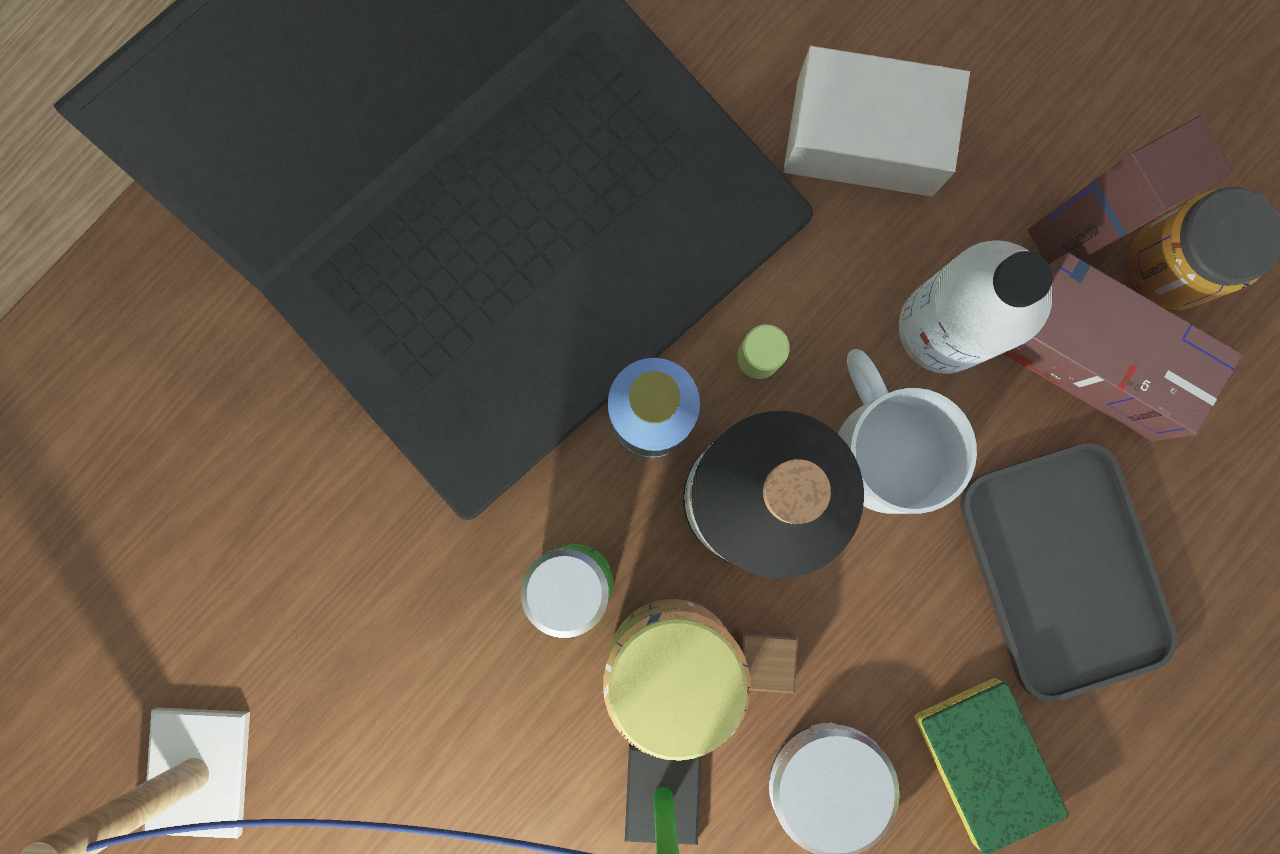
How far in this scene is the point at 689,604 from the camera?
0.864 m

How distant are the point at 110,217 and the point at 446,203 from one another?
243 mm

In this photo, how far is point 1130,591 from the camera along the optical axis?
90.5 centimetres

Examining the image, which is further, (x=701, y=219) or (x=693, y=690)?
(x=701, y=219)

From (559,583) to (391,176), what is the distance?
33.0cm

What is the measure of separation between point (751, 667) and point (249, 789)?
1.177ft

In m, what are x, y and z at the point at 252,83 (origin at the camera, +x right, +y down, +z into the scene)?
(-0.240, -0.212, 0.801)

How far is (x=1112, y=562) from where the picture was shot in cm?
90.6

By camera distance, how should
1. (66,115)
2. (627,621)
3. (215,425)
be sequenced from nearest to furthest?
(66,115), (627,621), (215,425)

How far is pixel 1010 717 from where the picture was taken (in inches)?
34.40

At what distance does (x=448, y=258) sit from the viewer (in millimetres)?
912

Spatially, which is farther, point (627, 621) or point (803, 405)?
point (803, 405)

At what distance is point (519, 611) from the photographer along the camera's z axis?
90.7cm

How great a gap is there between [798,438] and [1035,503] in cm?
32.7

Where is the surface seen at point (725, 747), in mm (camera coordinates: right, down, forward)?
(59, 223, 901)

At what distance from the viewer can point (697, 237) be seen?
0.913m

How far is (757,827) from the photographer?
0.897m
